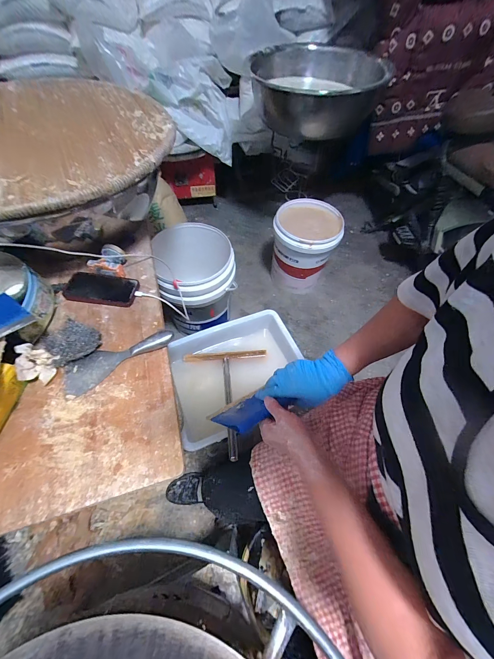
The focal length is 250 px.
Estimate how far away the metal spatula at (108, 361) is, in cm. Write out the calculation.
Edges: (63, 387), (173, 332)
True size ~ 24.5 cm
Size in the image = sqrt((173 - 63)**2 + (387 - 332)**2) = 123 px
Distance from the camera = focal length * true size / size in the image = 250 * 24.5 / 123 = 49.8 cm
